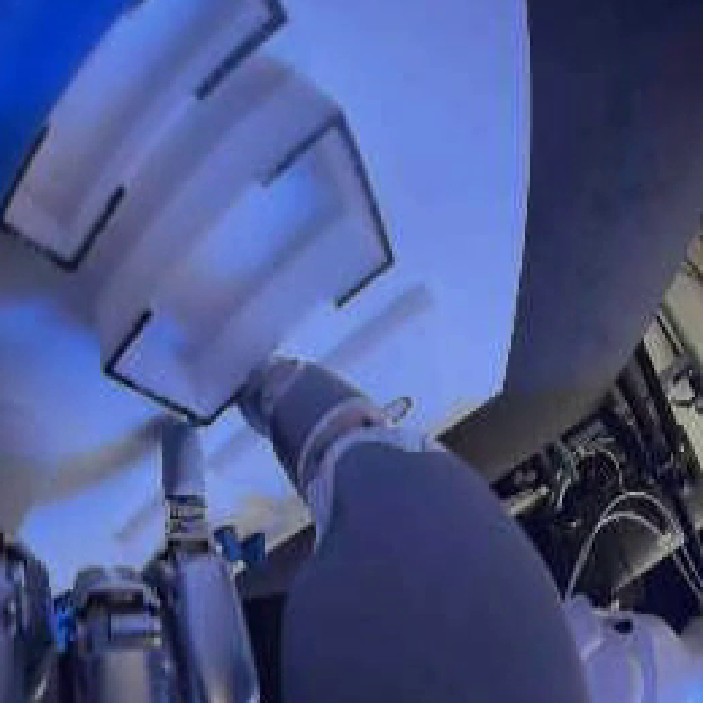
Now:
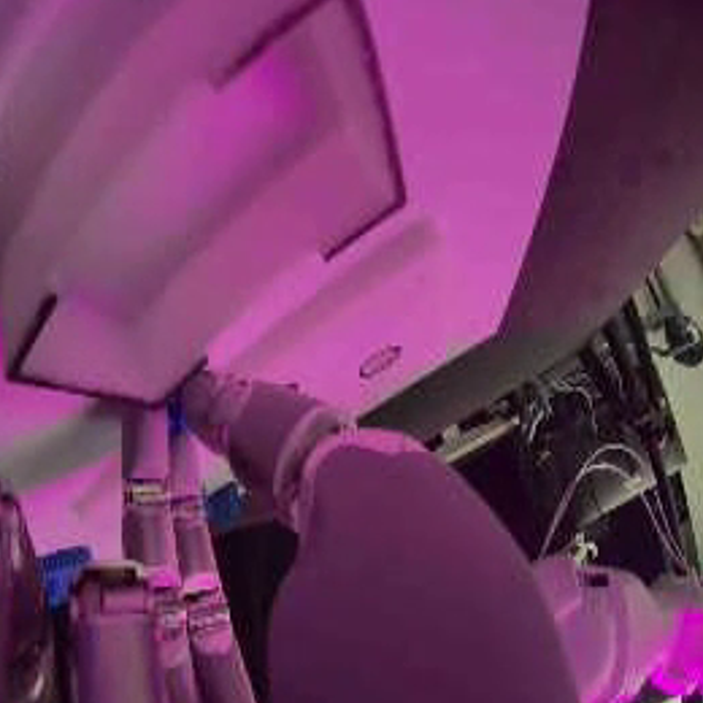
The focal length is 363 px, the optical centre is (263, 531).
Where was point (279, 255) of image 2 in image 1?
[303, 304]
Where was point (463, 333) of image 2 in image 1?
[472, 388]
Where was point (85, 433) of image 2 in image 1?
[143, 456]
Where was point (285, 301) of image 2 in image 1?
[310, 351]
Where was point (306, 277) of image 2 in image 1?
[326, 327]
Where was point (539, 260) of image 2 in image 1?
[533, 313]
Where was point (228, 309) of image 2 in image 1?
[266, 345]
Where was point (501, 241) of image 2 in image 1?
[492, 296]
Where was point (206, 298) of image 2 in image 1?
[250, 337]
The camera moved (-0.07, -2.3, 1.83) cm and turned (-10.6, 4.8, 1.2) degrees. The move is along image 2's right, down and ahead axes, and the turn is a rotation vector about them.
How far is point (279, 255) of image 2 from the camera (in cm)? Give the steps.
Same point in image 1: (303, 304)
Lens distortion: too large to triangulate
Depth by eye ≈ 6.5 cm
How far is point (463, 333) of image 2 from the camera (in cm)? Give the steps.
Same point in image 1: (472, 388)
Lens distortion: too large to triangulate
Depth by eye ≈ 18.7 cm
